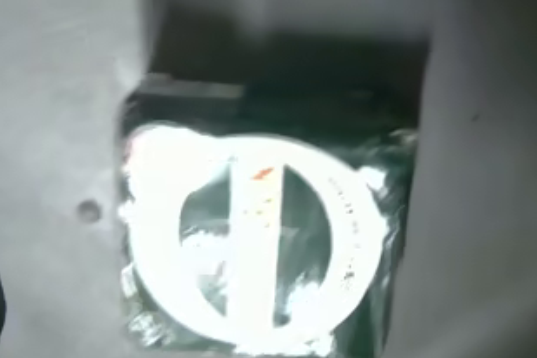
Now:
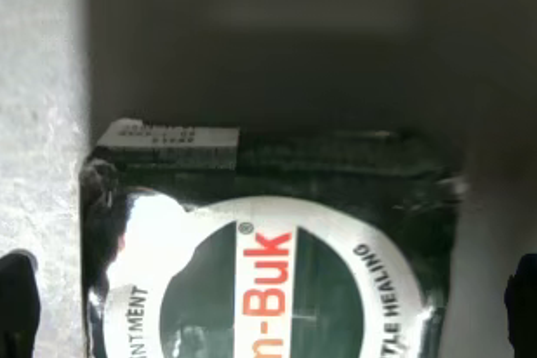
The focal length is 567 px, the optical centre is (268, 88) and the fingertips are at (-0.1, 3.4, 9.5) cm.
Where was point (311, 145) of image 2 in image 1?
[299, 98]
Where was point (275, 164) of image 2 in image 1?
[269, 111]
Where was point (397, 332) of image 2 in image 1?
[359, 248]
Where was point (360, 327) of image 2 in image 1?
[329, 242]
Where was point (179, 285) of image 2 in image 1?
[193, 201]
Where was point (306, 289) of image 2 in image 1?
[290, 210]
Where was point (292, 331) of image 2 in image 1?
[279, 242]
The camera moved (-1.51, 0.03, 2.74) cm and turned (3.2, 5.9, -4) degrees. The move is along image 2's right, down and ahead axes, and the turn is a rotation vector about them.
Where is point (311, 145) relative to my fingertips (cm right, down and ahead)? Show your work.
In image 1: (299, 98)
Lens distortion: small
Corrected for the turn = (299, 98) rotated by (-3.2, -5.9, 4) degrees = (239, 130)
Disparity in x = 239 - 311 = -72 px
Pixels from centre = 239 - 268 = -29 px
Depth = (focal length * move right - pixels from centre * move ahead) / disparity = (567 * (-1.51) - (-29) * 2.74) / (-72) = (-856.17 - (-79.46)) / (-72) = -776.71 / (-72) = 10.8 cm
Right of the camera = (x - centre x) * depth / focal length = (311 - 268) * 10.8 / 567 = 0.8 cm
Down from the camera = (y - centre y) * depth / focal length = (145 - 88) * 10.8 / 567 = 1.1 cm
Offset = (right, down, depth) - fingertips = (0.8, 1.1, 10.8) - (-0.1, 3.4, 9.5) = (0.9, -2.3, 1.3) cm
Between the fingers? no
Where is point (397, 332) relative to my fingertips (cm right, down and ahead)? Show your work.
In image 1: (359, 248)
Lens distortion: small
Corrected for the turn = (359, 248) rotated by (-3.2, -5.9, 4) degrees = (288, 285)
Disparity in x = 288 - 397 = -109 px
Pixels from centre = 288 - 268 = 20 px
Depth = (focal length * move right - pixels from centre * move ahead) / disparity = (567 * (-1.51) - 20 * 2.74) / (-109) = (-856.17 - 54.8) / (-109) = -910.97 / (-109) = 8.4 cm
Right of the camera = (x - centre x) * depth / focal length = (397 - 268) * 8.4 / 567 = 1.9 cm
Down from the camera = (y - centre y) * depth / focal length = (332 - 88) * 8.4 / 567 = 3.6 cm
Offset = (right, down, depth) - fingertips = (1.9, 3.6, 8.4) - (-0.1, 3.4, 9.5) = (2.0, 0.2, -1.1) cm
Between the fingers? maybe
